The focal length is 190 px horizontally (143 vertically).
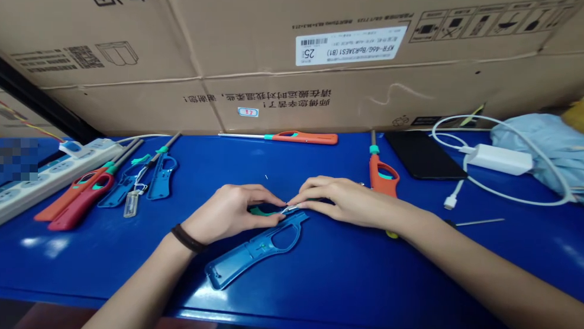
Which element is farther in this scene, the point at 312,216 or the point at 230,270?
the point at 312,216

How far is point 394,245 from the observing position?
0.26 meters

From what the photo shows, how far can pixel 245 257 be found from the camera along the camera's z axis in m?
0.23

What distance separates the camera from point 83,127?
1.423ft

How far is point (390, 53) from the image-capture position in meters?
0.30

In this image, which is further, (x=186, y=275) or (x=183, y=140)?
(x=183, y=140)

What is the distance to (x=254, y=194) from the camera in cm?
23.9

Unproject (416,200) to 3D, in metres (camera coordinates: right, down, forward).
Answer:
(0.181, 0.070, 0.311)

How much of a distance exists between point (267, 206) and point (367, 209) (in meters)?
0.14

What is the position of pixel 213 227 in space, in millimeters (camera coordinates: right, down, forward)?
(-88, 92, 203)

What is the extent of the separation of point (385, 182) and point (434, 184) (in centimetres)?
8.3

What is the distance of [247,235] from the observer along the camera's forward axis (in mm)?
252

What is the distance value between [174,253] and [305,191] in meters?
0.18

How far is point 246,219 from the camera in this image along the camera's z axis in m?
0.23

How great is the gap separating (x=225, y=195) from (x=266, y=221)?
0.224 ft

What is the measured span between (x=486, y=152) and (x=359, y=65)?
11.53 inches

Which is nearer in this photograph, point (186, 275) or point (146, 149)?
point (186, 275)

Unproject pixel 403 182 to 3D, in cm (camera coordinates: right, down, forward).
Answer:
(17.8, 3.8, 33.8)

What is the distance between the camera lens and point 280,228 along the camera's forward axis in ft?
0.87

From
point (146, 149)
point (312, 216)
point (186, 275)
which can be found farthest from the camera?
point (146, 149)

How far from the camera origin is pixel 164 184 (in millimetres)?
319

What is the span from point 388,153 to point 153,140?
54.8cm

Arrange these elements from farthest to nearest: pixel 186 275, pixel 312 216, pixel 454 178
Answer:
pixel 454 178
pixel 312 216
pixel 186 275
